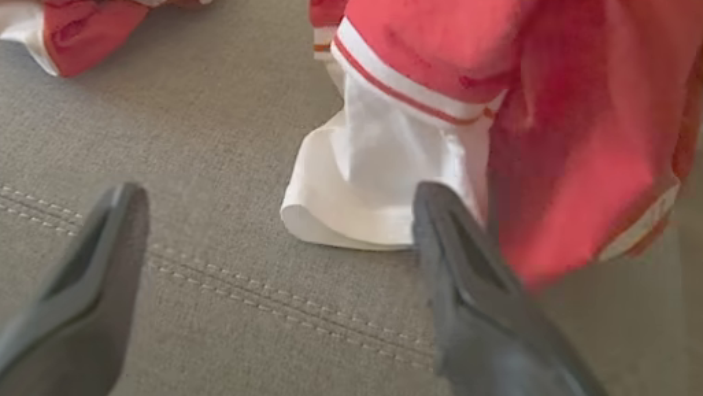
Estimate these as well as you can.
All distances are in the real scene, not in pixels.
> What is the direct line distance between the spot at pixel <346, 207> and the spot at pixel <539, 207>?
roughly 8.5cm
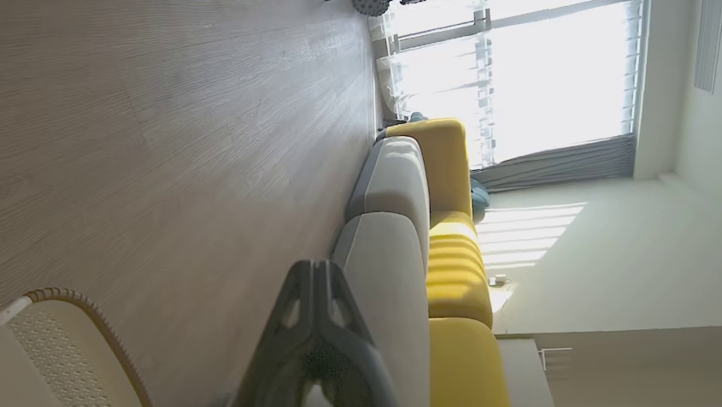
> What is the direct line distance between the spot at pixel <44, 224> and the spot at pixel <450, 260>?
roughly 214.3cm
